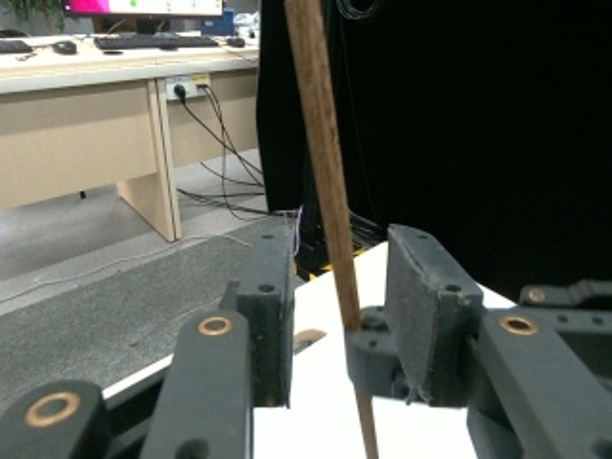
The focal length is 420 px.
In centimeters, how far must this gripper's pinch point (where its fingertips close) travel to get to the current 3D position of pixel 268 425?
28.8

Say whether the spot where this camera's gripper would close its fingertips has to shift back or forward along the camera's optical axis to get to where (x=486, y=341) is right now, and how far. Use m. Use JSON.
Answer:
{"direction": "back", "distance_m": 0.044}

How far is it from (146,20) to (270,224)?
100.1cm

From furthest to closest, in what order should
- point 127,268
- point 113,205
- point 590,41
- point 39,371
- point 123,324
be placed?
point 113,205, point 127,268, point 123,324, point 39,371, point 590,41

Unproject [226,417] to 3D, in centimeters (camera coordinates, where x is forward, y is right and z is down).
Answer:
(5.5, -1.1, 2.5)

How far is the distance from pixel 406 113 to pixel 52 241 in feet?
4.965

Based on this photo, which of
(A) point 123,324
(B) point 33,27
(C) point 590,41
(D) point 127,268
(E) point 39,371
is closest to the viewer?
(C) point 590,41

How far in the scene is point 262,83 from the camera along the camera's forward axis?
142.4cm

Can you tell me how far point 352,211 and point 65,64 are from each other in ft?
3.579

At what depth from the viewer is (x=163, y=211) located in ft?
5.628

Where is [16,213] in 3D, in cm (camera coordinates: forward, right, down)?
(192.4, -135.3, -7.6)

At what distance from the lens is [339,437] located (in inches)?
13.56

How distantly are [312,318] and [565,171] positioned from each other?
0.862 m

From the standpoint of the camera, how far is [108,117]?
1.378 meters

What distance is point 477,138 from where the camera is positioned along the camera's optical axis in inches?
45.78

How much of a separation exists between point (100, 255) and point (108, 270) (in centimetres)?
11.9

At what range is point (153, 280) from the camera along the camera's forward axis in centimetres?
154.6

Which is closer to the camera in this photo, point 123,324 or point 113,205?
point 123,324

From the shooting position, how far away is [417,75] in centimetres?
122.4

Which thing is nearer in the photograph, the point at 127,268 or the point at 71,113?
the point at 71,113

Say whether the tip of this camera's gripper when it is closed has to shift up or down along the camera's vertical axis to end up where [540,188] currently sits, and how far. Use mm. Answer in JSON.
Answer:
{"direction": "up", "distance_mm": 116}

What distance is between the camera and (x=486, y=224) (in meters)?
1.232

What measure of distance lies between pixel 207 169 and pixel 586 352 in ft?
7.812

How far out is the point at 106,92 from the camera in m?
1.336

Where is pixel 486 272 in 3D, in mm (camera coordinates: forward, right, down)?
(1276, 558, 133)

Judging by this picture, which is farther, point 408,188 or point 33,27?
point 33,27

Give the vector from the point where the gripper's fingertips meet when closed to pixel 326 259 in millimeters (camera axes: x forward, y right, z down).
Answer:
(1599, 73, 114)
